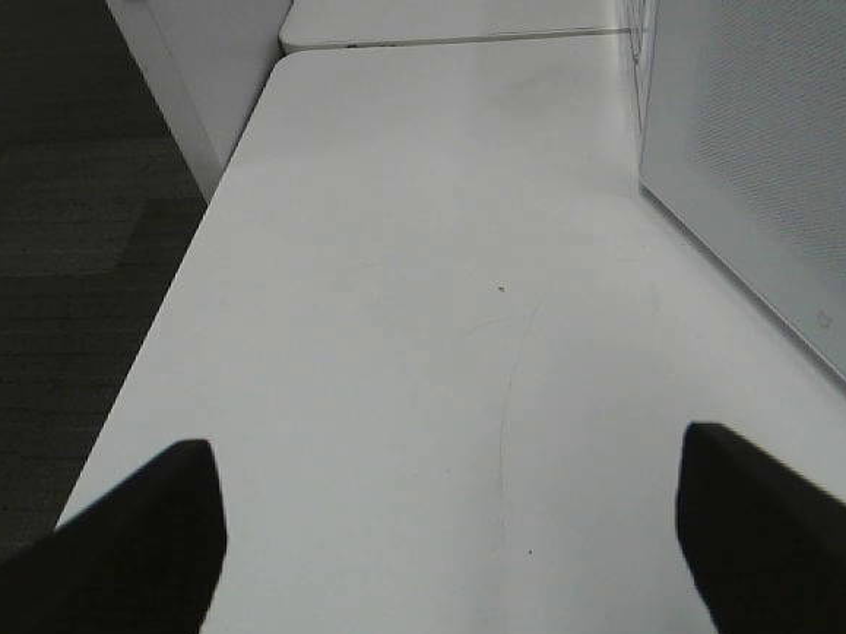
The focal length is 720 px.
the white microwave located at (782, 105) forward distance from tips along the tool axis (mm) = 276
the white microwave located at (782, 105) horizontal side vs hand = right
